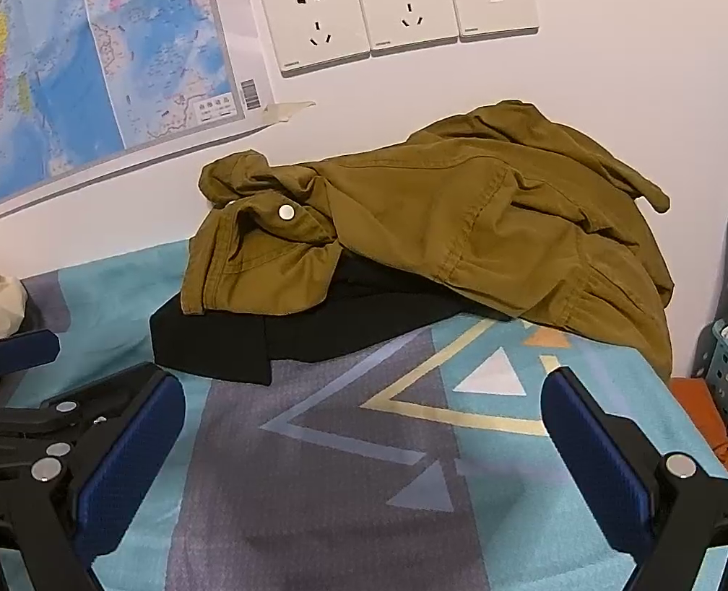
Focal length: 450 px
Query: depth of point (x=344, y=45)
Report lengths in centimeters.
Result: 35.3 centimeters.
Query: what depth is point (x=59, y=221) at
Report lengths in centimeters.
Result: 46.3 centimeters.
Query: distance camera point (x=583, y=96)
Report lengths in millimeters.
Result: 381 millimeters.
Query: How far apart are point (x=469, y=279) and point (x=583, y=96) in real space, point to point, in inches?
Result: 10.5 inches.
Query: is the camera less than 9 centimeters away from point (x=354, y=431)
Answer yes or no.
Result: No.
